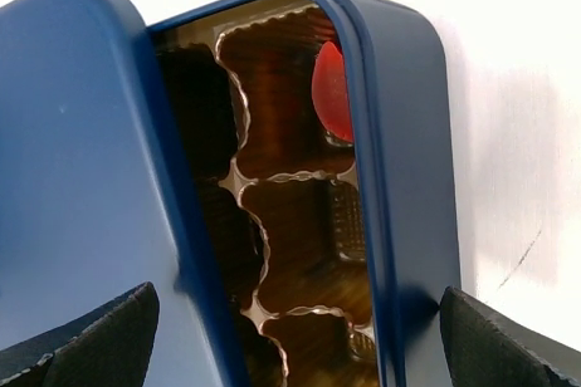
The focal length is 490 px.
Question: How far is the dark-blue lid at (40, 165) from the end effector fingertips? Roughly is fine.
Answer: 4 in

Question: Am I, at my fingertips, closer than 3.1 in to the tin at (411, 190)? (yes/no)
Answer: yes

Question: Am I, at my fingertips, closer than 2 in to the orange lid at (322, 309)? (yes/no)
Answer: This image doesn't seem to have an orange lid in it.

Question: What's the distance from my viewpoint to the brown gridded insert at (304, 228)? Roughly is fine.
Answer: 7 in

